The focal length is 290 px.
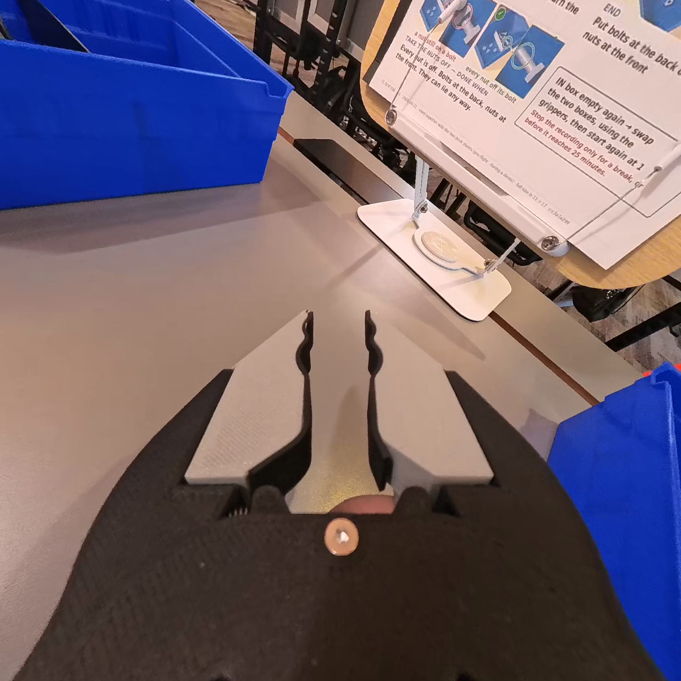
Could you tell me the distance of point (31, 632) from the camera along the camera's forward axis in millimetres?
111

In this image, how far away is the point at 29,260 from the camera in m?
0.194

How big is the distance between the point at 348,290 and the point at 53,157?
9.57 inches

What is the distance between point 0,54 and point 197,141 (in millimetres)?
122

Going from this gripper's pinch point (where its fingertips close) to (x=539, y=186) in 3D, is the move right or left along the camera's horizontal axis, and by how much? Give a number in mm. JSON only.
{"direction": "right", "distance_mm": 167}

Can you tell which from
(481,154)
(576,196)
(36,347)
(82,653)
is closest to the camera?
(82,653)

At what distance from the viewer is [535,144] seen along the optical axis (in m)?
0.235

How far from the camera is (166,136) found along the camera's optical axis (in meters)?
0.238

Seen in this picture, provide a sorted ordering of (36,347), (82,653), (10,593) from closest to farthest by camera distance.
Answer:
(82,653)
(10,593)
(36,347)

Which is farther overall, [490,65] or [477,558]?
[490,65]

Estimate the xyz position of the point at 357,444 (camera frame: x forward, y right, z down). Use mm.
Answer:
(205, 12, 75)

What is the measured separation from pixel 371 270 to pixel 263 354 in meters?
0.256

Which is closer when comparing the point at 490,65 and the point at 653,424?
the point at 653,424

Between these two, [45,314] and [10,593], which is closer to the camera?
[10,593]

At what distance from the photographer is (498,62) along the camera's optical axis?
23.3 centimetres

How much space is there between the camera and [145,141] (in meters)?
0.230

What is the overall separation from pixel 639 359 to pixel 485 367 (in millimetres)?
3055

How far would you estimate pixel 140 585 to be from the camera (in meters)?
0.044

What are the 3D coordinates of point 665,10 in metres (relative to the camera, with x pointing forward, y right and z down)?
(0.181, 0.206, -0.209)

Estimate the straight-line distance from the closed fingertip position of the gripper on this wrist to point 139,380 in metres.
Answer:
0.132

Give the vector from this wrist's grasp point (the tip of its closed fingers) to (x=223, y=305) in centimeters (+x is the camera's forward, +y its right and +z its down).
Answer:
(7.8, -9.4, -1.4)

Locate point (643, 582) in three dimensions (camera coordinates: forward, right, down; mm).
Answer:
(124, 131, 105)

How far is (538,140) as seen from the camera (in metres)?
0.233

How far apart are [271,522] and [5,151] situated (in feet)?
0.934

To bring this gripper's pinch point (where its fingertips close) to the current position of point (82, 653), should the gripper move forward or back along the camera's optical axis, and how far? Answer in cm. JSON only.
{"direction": "back", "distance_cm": 11.5}

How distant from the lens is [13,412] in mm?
146

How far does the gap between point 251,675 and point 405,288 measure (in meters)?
0.332
